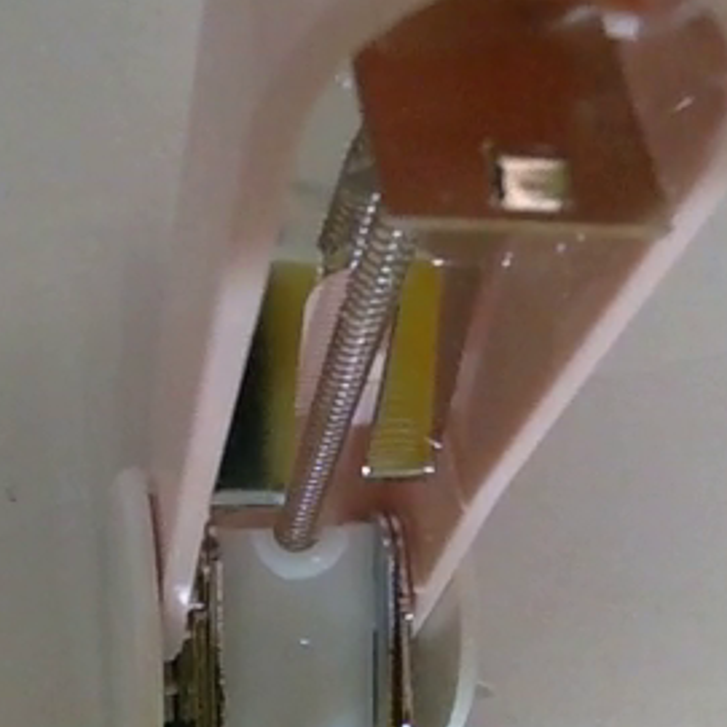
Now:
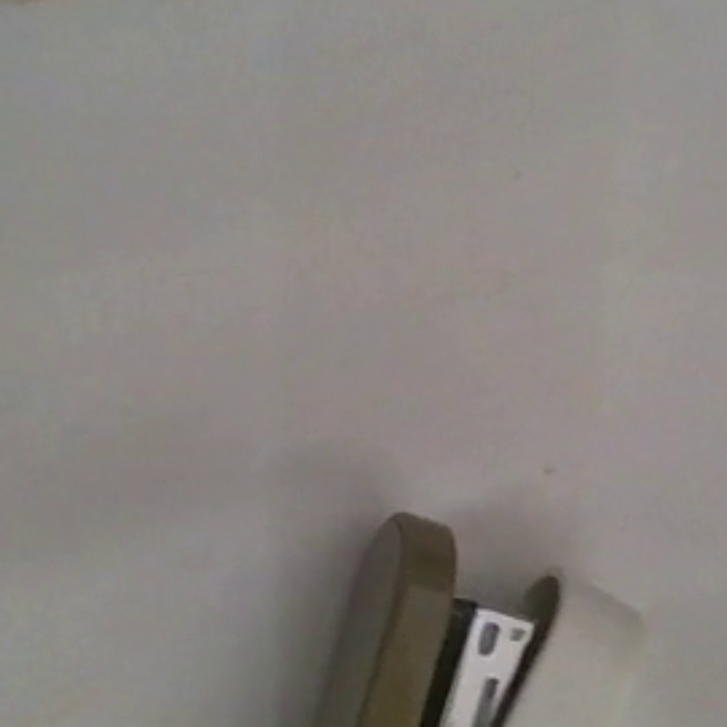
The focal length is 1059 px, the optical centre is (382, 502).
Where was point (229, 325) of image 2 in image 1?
out of view
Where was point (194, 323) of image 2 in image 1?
out of view
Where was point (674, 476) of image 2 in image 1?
out of view
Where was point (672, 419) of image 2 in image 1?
out of view
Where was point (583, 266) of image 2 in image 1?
out of view
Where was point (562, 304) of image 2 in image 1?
out of view
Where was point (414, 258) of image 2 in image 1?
out of view
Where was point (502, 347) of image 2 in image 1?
out of view
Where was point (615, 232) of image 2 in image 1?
out of view
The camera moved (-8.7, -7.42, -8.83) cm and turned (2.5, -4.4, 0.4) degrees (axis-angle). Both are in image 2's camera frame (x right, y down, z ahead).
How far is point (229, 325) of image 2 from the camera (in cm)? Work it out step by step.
Same point in image 1: out of view, so can't triangulate
Depth ≈ 16.7 cm
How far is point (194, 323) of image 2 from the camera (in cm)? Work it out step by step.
Same point in image 1: out of view, so can't triangulate
Depth ≈ 16.5 cm
